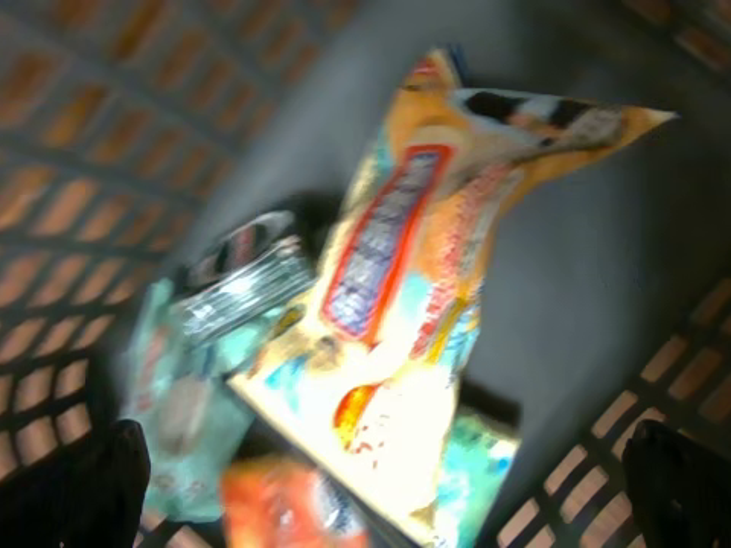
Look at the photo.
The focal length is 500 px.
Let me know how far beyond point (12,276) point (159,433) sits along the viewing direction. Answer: 6 cm
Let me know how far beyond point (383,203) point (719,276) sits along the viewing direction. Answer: 3 cm
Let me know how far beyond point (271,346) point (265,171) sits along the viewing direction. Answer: 5 cm
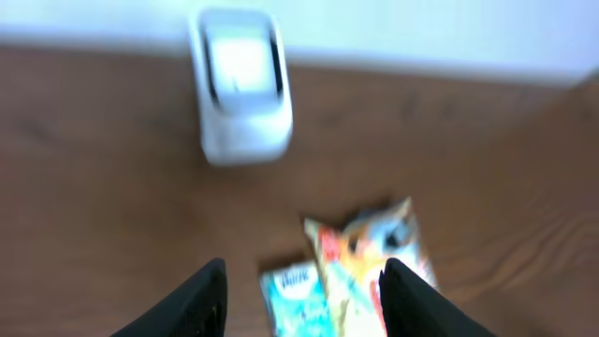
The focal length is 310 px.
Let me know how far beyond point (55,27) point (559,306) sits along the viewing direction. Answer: 9 cm
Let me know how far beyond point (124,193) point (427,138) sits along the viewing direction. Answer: 16 cm
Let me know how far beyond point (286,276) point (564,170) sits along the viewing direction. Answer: 25 cm
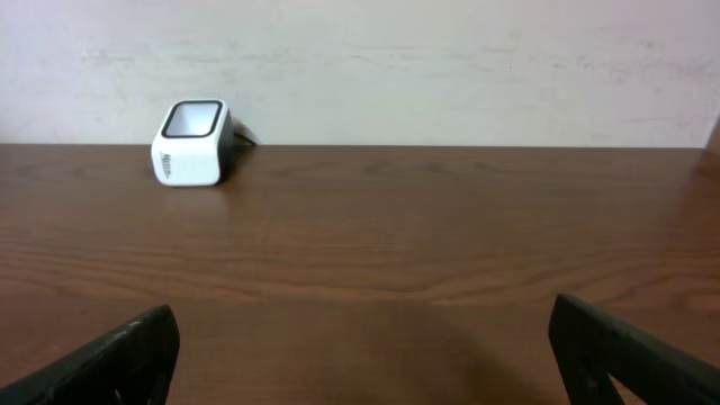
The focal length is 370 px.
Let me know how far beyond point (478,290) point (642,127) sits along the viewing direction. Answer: 25 cm
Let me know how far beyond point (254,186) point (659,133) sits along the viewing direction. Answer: 8 cm
